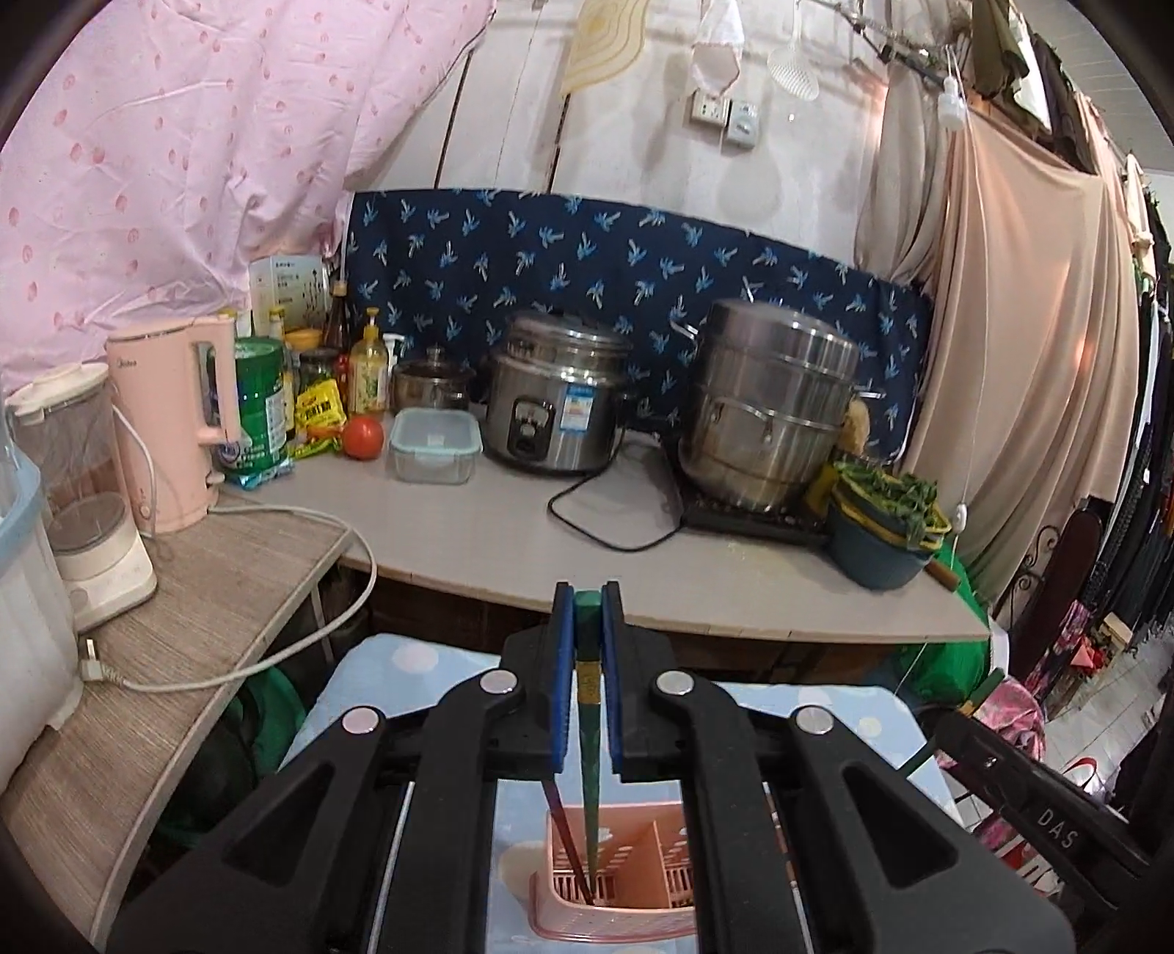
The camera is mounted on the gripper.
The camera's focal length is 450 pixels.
The rice cooker at pixel column 551, row 403 is roughly 23 centimetres across.
The actual distance between the steel steamer pot at pixel column 771, row 411 and the grey counter at pixel column 734, row 580 is close to 25 centimetres.
Between the dark red chopstick at pixel column 570, row 844 and the steel steamer pot at pixel column 771, row 411, the one that lies farther from the camera is the steel steamer pot.
Along the camera's viewing axis, the green chopstick at pixel column 588, row 682 is 12 centimetres out.
